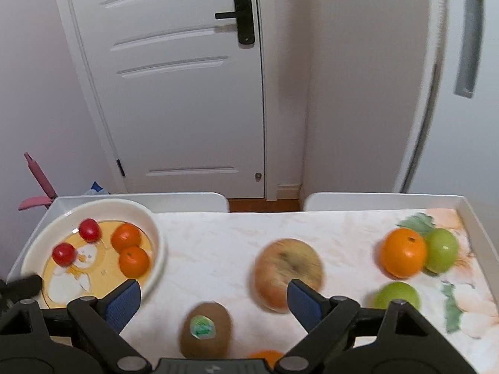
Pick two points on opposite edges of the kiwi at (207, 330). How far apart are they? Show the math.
True size ≈ 4.6 cm
Endpoints: (180, 330), (231, 330)
Size in pixels = 231 - 180 = 51 px
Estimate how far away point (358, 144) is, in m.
0.56
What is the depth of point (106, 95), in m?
1.12
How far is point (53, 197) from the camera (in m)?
0.53
